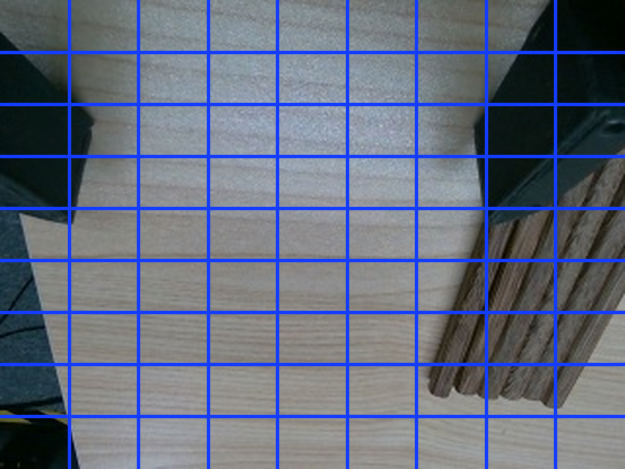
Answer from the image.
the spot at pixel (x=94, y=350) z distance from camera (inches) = 5.1
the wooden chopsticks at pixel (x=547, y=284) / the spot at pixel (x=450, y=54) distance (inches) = 2.5
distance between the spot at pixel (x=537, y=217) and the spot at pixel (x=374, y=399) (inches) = 3.0
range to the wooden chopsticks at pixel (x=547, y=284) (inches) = 4.3
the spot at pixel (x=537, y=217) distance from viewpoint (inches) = 3.9
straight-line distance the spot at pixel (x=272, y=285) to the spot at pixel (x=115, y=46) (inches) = 2.7
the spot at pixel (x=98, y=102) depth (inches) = 3.8
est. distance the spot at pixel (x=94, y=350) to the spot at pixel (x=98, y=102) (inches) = 3.0
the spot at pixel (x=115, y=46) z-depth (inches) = 3.5
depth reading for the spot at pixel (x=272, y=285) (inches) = 4.6
